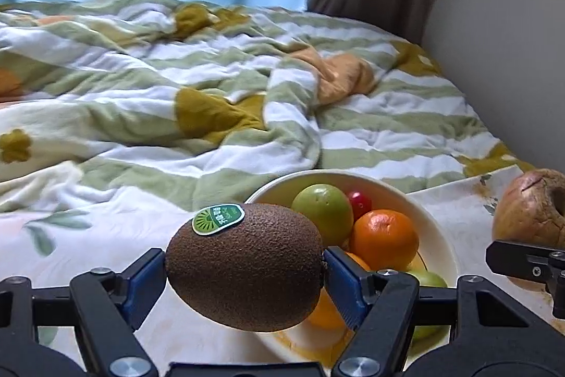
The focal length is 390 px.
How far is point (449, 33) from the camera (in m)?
1.121
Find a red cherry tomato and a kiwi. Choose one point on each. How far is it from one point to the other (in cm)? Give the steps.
Red cherry tomato: at (361, 204), depth: about 32.0 cm
Kiwi: at (254, 275), depth: about 11.9 cm
Offset across the image: about 9.6 cm
Depth offset = 32.0 - 11.9 = 20.1 cm
Distance = sqrt(offset across the image^2 + depth offset^2) = sqrt(9.6^2 + 20.1^2) = 22.3 cm
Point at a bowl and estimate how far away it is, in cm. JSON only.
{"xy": [323, 340], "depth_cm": 25.6}
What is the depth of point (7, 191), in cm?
54.1
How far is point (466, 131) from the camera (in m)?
0.803
